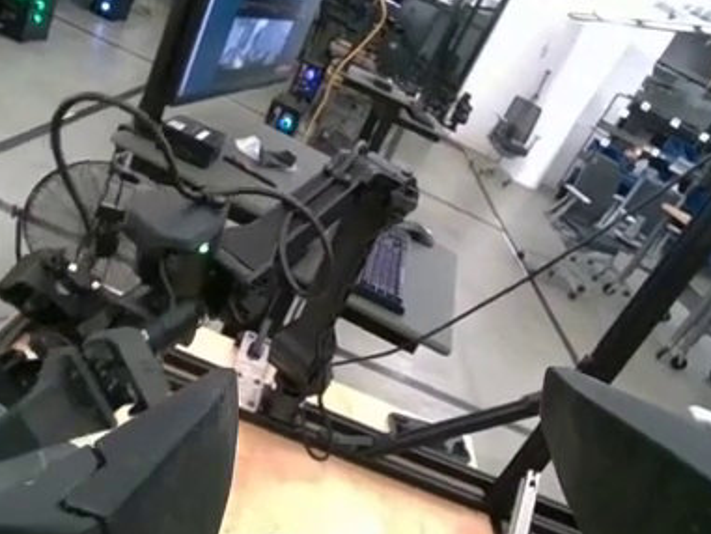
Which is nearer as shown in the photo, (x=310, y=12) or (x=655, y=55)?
(x=310, y=12)

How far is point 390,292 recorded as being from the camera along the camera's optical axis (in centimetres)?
123.2

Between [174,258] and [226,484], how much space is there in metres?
0.349

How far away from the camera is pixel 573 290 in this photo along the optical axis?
5.315 m

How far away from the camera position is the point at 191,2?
1051 mm

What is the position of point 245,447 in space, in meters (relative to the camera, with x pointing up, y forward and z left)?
(-0.243, 0.804, 0.149)

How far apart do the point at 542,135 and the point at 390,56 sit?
8.550 feet

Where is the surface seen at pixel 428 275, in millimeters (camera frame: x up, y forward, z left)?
(-21, 1486, -176)

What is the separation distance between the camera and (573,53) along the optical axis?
220.22 inches

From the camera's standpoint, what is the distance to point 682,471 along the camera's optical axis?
0.071m

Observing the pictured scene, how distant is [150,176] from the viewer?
3.971 feet

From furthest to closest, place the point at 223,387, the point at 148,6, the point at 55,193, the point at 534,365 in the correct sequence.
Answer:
the point at 148,6 → the point at 534,365 → the point at 55,193 → the point at 223,387

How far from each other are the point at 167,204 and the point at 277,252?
0.121 m

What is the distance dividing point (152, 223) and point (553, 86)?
19.401 ft

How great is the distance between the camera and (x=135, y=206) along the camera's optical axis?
0.425 m

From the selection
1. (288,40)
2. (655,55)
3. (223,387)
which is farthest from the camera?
(655,55)

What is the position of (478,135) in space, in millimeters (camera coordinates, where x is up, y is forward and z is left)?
(1287, 6008, -1202)

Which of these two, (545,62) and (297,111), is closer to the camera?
(297,111)

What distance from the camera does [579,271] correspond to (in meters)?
5.599

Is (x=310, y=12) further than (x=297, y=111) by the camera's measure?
No

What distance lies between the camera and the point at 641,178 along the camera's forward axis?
5.346 m

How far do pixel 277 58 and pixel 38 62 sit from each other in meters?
3.688

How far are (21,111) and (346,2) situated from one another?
82.80 inches
